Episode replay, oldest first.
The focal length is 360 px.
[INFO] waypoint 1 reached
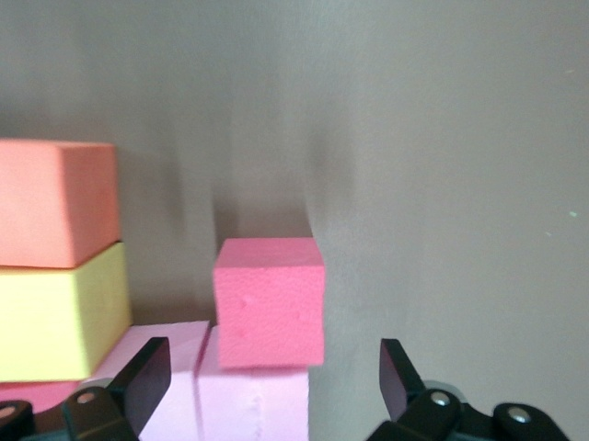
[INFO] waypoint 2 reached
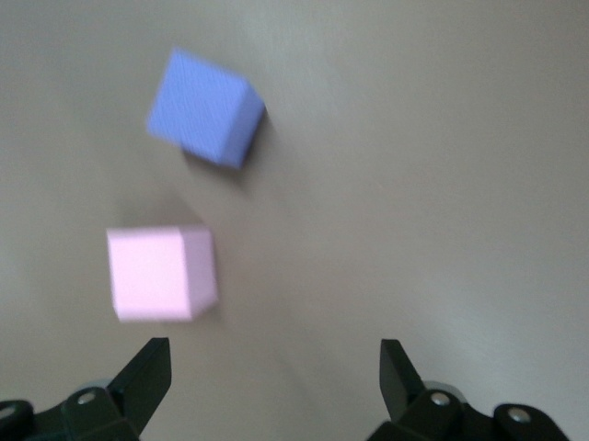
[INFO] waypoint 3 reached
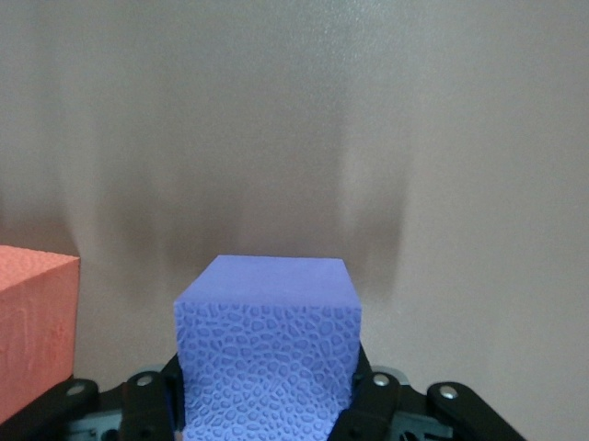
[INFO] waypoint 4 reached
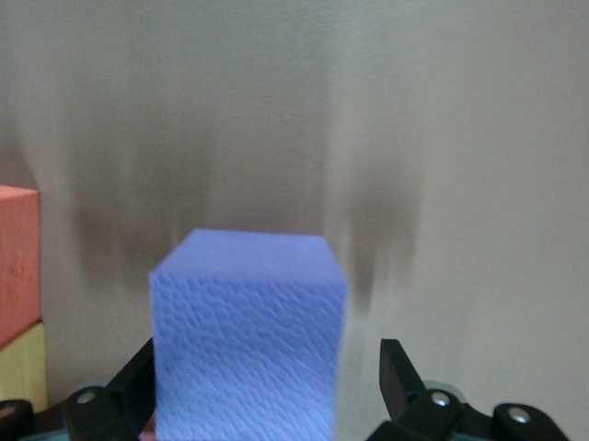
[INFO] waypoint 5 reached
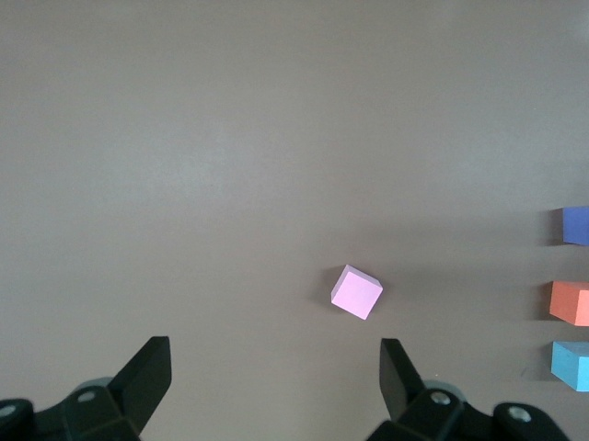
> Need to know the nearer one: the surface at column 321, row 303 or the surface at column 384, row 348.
the surface at column 384, row 348
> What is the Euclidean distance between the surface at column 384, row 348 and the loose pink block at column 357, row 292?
approximately 449 millimetres
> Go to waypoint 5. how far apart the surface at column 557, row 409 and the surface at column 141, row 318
approximately 781 millimetres
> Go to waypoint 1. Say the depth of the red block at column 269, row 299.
approximately 183 millimetres
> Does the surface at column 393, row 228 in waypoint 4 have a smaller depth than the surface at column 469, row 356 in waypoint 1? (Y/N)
Y
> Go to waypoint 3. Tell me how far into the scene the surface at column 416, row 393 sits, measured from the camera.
approximately 115 millimetres
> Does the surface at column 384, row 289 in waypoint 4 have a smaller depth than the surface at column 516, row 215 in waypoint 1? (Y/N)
Y
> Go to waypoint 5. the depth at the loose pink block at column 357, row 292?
approximately 579 millimetres
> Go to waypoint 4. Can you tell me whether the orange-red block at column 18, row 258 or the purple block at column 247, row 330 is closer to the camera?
the purple block
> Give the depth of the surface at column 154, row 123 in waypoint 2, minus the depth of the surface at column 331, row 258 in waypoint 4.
120 millimetres
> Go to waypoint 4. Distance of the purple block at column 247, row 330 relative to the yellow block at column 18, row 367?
approximately 120 millimetres
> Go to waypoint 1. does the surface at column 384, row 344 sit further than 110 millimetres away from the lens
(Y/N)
Y
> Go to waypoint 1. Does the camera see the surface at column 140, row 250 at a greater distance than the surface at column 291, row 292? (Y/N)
Y
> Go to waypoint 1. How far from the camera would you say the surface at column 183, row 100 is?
approximately 222 millimetres
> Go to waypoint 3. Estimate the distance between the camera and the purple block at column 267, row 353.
approximately 114 millimetres
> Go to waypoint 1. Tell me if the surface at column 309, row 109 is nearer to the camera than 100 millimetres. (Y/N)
N
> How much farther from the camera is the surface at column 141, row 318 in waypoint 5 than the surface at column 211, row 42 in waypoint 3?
503 millimetres
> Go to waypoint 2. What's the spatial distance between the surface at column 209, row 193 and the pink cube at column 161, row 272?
approximately 86 millimetres
